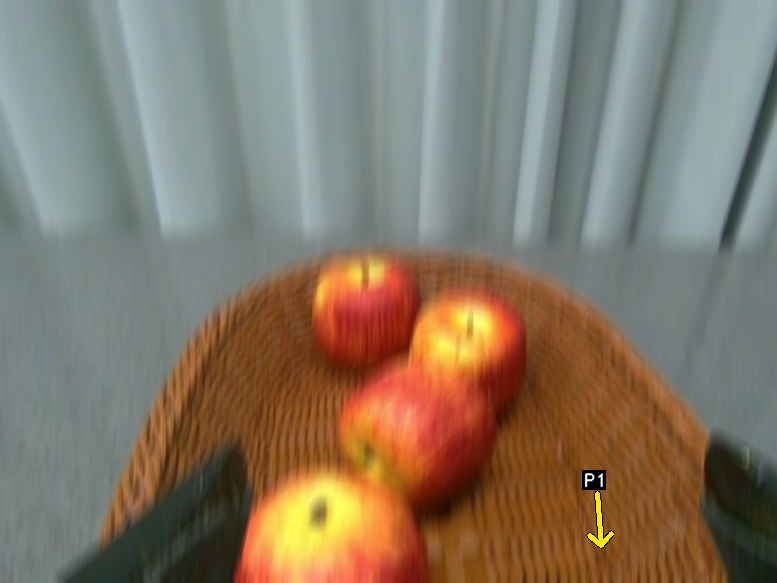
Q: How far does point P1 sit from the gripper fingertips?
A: 180 mm in a straight line.
